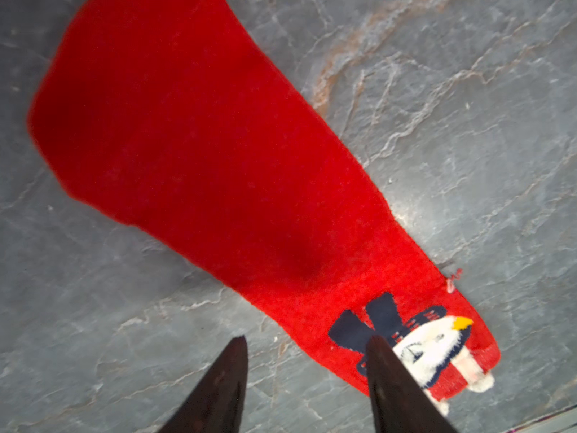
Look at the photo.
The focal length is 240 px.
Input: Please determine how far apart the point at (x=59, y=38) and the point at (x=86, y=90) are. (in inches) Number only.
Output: 0.6
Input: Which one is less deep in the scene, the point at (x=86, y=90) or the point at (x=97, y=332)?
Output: point at (x=86, y=90)
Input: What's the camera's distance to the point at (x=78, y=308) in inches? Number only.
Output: 4.5
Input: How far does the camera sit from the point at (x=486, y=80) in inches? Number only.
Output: 3.9
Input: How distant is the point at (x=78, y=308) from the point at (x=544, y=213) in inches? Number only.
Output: 9.4
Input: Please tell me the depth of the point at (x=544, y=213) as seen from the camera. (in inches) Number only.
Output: 4.9
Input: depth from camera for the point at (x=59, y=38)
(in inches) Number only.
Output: 3.2
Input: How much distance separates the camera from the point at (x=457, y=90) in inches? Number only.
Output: 3.9
